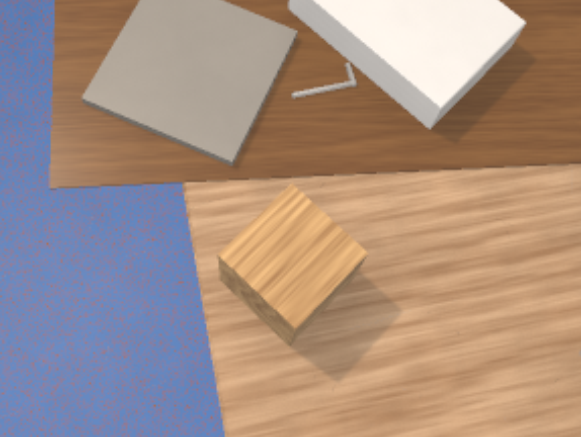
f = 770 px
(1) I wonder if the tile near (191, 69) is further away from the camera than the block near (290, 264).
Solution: Yes.
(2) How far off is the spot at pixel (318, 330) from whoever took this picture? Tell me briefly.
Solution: 16.9 inches or so.
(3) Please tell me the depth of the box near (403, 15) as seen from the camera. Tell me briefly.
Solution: Roughly 18.1 inches.
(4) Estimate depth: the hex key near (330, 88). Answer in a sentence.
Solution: Its depth is about 18.6 inches.
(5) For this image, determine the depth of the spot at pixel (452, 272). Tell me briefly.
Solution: Around 17.5 inches.
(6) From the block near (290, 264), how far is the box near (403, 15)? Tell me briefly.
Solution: approx 7.0 inches
